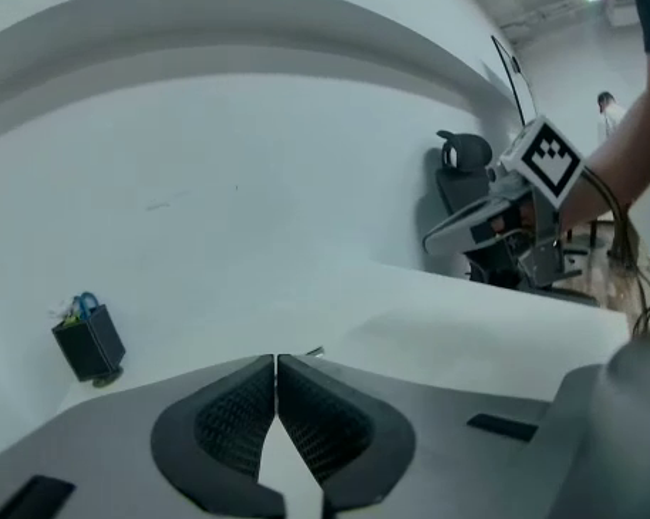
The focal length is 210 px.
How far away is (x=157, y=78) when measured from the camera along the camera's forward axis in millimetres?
302

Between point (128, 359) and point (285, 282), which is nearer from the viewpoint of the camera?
point (128, 359)

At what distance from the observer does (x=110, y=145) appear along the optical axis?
27.3 cm

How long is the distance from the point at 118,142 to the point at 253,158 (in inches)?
12.31

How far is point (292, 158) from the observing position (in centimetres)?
51.7

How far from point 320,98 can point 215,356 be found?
0.709 meters

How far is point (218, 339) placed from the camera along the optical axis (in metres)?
0.384

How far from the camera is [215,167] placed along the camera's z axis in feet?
1.355

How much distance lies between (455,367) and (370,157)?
624 mm

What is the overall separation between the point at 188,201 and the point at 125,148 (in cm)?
18.7

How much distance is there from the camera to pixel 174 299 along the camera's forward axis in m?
0.393

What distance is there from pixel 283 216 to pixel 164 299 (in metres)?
0.345

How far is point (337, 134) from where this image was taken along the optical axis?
58.9cm

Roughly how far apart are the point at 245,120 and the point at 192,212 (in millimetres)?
262

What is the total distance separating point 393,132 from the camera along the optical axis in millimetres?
724

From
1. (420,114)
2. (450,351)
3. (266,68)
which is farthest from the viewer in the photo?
(420,114)

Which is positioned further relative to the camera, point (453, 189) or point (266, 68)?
point (453, 189)

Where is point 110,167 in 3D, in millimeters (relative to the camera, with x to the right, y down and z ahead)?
(-432, -197, 281)

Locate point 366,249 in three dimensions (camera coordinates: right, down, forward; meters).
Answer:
(0.131, -0.031, 0.691)

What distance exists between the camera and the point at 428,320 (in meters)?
0.355

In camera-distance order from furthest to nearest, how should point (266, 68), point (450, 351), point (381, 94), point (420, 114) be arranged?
1. point (420, 114)
2. point (381, 94)
3. point (266, 68)
4. point (450, 351)

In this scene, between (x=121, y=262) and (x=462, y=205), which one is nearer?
(x=121, y=262)

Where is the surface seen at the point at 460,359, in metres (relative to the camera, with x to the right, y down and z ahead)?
(0.181, 0.128, 0.259)
